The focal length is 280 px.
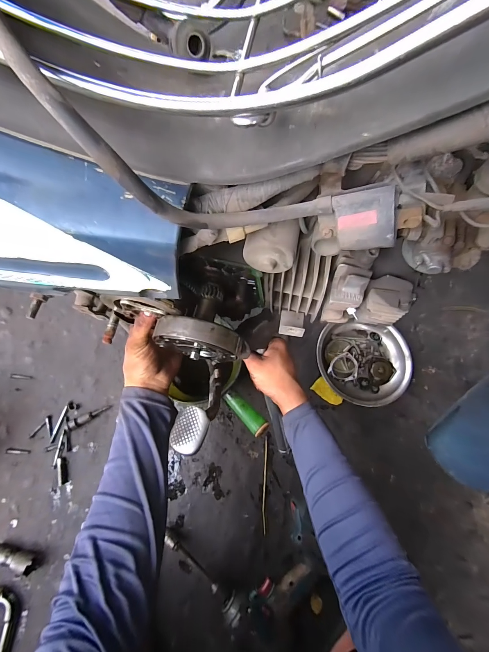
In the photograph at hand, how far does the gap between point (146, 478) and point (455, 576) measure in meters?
0.646

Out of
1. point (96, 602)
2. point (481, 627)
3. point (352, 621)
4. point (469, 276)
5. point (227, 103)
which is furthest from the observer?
point (469, 276)

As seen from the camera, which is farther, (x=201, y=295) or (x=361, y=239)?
(x=201, y=295)

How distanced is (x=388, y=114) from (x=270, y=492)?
0.609m

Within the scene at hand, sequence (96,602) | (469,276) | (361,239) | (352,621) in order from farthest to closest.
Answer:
(469,276)
(352,621)
(96,602)
(361,239)

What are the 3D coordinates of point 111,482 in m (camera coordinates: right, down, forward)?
(-0.148, 0.174, 0.309)

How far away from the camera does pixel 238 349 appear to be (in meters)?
0.346

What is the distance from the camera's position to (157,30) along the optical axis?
0.188 m

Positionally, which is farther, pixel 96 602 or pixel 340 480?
pixel 340 480

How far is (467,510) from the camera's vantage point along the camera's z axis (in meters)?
0.573

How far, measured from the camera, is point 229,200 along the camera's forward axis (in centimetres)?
20.4

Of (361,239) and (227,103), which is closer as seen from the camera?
(227,103)

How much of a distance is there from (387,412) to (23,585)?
768mm

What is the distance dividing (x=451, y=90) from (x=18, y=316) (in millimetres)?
824

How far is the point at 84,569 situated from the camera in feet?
0.857

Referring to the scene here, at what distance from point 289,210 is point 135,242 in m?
0.117

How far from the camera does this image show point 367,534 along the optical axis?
320 millimetres

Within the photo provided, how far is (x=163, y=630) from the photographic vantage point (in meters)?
0.474

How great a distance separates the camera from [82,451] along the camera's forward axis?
1.882 ft

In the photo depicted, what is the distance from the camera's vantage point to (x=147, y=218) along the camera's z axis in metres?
0.196

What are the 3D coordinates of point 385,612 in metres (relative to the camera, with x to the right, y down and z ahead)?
(0.140, 0.285, 0.276)

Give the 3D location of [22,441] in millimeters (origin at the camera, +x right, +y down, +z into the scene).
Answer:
(-463, 240, 579)

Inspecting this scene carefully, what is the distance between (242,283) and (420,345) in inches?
21.17
